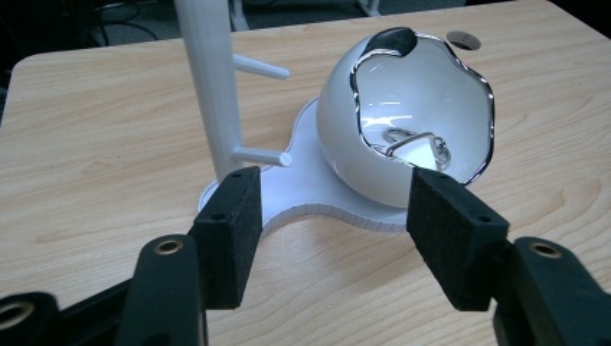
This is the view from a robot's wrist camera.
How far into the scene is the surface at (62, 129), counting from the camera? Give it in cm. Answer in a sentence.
The surface at (62, 129) appears at a camera distance of 28.5 cm.
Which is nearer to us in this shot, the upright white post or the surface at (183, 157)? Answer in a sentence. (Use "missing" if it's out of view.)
Between the upright white post and the surface at (183, 157), the one that comes first in depth is the upright white post.
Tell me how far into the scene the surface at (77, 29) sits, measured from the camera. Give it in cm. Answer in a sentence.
The surface at (77, 29) lies at roughly 125.1 cm from the camera.
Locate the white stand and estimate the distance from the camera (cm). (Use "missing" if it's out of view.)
(317, 191), 25.6 cm
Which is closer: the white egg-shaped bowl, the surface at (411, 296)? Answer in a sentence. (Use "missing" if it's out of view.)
In the depth comparison of the white egg-shaped bowl and the surface at (411, 296), the closer one is the surface at (411, 296).
